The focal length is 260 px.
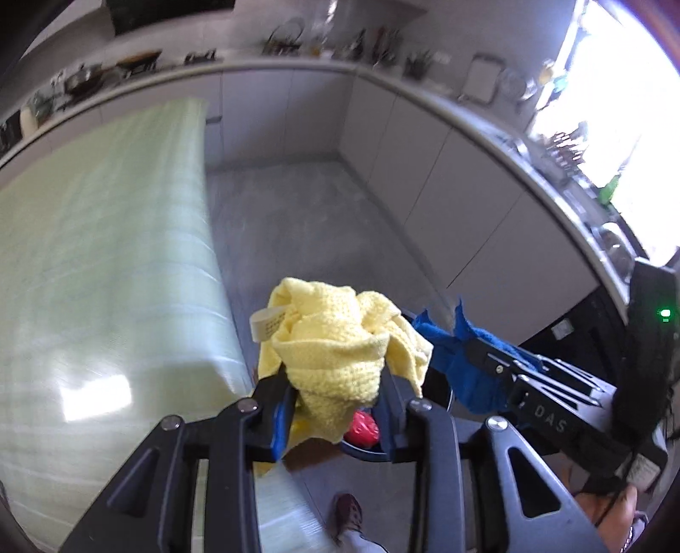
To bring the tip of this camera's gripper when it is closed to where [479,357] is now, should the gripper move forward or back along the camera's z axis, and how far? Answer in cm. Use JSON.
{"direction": "forward", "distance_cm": 2.8}

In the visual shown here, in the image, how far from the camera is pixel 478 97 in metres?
1.069

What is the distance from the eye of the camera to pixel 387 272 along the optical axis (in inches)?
53.18

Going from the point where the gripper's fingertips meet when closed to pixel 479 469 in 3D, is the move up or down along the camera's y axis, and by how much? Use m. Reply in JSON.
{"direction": "down", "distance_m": 0.020}

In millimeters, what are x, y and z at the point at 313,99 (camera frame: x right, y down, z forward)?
(-121, -1244, 1357)

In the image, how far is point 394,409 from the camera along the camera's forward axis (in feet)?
0.258

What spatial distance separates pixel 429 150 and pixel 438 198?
24.0 centimetres

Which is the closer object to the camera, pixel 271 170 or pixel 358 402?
pixel 358 402

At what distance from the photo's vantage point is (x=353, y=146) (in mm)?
1616

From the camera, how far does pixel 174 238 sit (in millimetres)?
177

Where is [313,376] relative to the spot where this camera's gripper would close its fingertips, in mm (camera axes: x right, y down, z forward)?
(-6, -4, -41)

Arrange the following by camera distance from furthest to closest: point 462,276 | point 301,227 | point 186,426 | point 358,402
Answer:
point 301,227, point 462,276, point 358,402, point 186,426

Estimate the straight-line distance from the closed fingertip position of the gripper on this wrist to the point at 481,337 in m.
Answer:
0.114

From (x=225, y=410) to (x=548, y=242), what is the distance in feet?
3.337

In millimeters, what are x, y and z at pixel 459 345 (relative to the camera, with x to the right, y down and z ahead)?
(94, 41, 172)

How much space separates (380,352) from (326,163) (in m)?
2.028

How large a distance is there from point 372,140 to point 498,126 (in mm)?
810

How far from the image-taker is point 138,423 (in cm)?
10.3

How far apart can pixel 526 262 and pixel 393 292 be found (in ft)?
2.203

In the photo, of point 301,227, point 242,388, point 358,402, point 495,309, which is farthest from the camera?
point 301,227

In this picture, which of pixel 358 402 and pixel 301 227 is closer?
pixel 358 402

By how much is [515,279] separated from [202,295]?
106.8 cm

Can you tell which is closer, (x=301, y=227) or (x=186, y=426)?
(x=186, y=426)

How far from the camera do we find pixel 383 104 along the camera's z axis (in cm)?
118.9

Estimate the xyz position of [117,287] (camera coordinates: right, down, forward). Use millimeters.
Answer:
(-159, -2, 144)

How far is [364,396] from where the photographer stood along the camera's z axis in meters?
0.089

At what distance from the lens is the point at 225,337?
0.152 meters
